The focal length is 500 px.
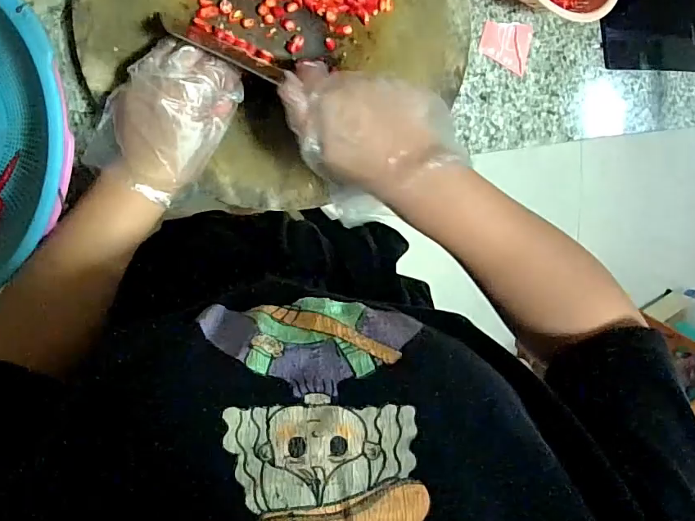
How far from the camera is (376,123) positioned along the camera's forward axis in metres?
0.32

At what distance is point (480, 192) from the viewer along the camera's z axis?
12.86 inches

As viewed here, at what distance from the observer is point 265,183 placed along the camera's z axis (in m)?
0.42

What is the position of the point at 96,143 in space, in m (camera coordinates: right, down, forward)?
(-0.189, -0.090, 0.341)

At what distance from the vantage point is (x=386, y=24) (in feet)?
1.37

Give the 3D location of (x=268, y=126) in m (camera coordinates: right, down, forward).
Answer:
(-0.065, -0.113, 0.409)

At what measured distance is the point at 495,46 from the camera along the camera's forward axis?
0.50 meters

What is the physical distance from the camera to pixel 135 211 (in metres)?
0.34

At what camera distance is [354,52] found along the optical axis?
415 millimetres

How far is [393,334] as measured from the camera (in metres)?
0.24

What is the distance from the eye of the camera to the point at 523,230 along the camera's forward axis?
33.2cm
